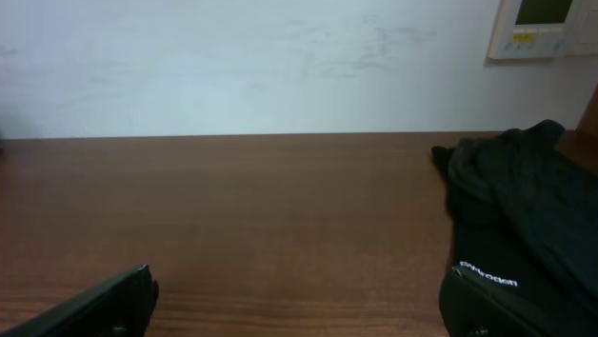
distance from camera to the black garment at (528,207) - 14.5 in
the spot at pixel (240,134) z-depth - 25.0 in
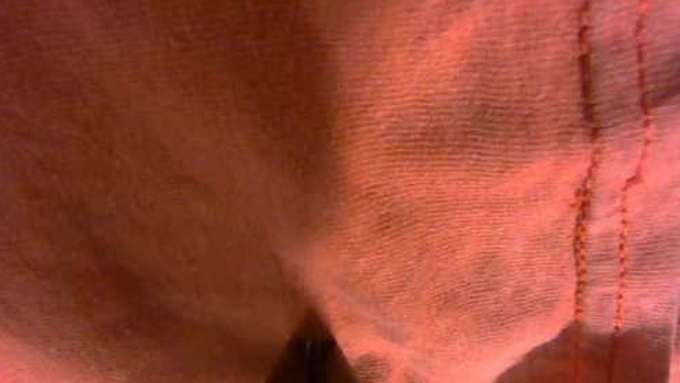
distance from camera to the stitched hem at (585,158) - 2.7 in
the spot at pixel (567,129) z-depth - 2.6 in
